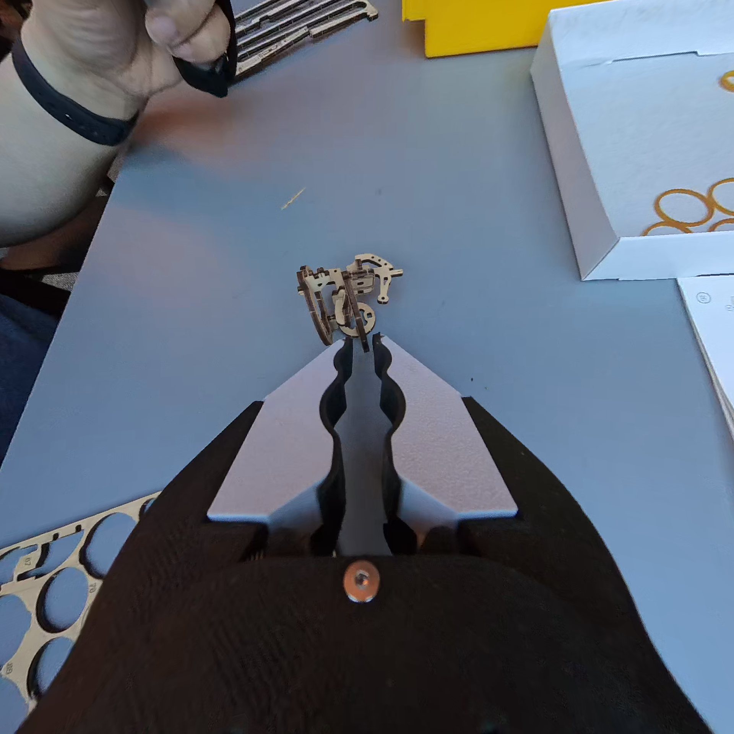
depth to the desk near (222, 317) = 19cm
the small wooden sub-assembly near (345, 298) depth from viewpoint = 15cm
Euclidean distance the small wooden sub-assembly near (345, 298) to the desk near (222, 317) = 9cm
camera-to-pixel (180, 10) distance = 15cm
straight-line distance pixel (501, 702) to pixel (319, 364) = 9cm
